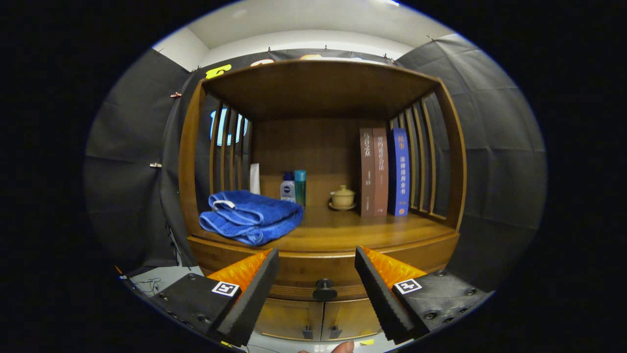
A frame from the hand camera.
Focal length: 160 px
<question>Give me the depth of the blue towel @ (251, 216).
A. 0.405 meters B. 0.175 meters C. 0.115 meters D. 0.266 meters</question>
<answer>D</answer>
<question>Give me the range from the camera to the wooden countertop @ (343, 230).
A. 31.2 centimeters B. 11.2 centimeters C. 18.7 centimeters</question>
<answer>A</answer>
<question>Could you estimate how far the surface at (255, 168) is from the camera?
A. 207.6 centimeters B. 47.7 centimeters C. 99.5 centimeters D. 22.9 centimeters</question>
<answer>B</answer>
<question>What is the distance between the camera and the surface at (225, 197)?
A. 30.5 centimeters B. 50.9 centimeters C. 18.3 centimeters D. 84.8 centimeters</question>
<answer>A</answer>
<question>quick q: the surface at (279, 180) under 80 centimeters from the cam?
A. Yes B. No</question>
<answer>A</answer>
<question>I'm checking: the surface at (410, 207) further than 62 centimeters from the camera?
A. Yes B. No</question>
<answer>B</answer>
